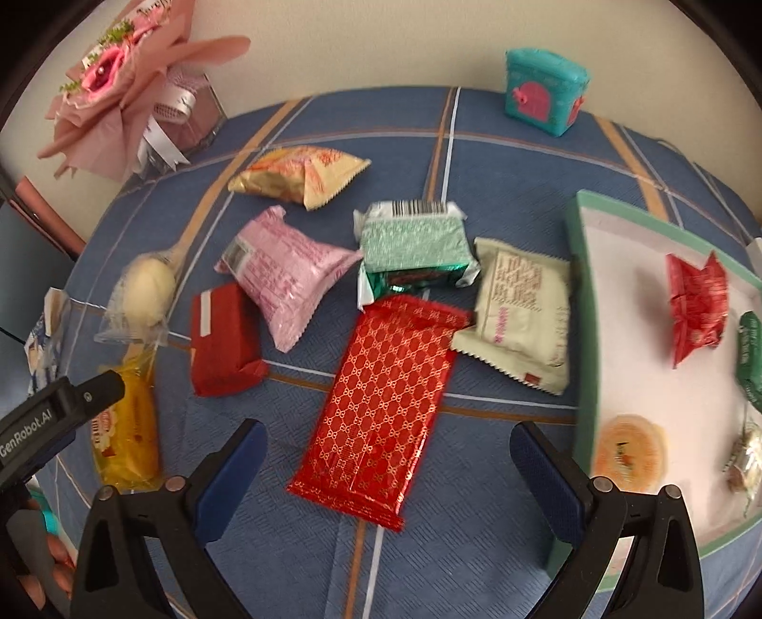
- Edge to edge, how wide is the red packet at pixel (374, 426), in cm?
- 5.2 cm
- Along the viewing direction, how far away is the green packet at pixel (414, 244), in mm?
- 150 mm
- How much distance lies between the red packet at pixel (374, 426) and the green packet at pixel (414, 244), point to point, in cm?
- 9.5 cm
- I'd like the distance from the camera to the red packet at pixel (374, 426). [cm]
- 13.4 cm
